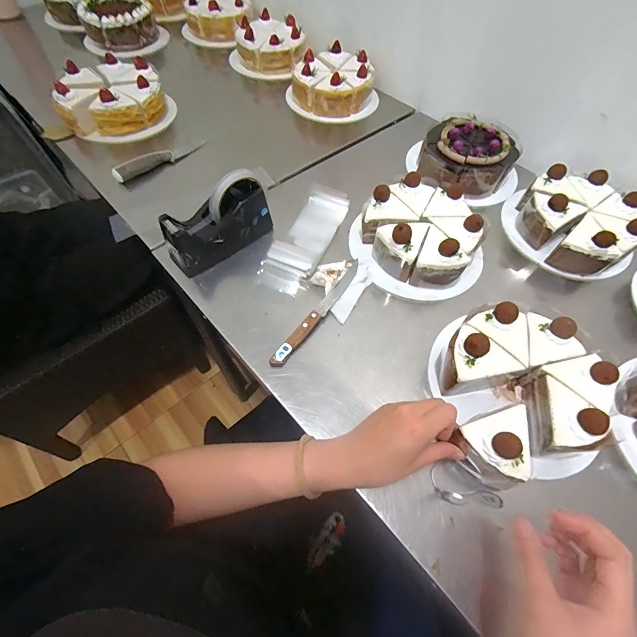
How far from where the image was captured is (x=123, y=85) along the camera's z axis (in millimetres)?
602

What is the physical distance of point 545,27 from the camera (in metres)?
0.62

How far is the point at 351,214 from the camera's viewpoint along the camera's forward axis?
21.53 inches

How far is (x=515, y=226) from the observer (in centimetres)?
54.9

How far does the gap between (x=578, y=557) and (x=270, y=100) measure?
0.98 metres

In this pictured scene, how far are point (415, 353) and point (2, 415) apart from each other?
2.901ft

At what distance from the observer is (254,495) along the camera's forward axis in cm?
33.2

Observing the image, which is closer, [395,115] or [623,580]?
[623,580]

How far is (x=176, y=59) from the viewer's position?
0.92 metres

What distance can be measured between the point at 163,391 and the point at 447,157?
1.03 meters

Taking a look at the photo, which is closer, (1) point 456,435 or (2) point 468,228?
(1) point 456,435

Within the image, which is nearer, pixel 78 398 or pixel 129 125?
pixel 129 125

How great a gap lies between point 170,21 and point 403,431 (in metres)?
1.19

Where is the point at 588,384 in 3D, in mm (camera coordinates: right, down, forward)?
(299, 73, 358)

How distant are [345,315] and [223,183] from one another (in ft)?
0.79

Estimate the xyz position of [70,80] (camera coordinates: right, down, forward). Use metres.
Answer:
(-0.478, -0.458, 0.623)

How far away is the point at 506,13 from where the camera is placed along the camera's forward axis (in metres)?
0.61

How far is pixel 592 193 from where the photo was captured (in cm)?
52.0

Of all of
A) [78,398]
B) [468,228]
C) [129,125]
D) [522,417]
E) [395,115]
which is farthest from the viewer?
[78,398]

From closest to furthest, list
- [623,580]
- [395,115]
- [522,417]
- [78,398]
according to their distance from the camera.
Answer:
[623,580] < [522,417] < [395,115] < [78,398]

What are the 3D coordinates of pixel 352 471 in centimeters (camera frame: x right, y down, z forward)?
(3.3, 15.1, 31.9)

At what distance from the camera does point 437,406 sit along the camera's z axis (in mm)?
325

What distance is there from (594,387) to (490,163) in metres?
0.39
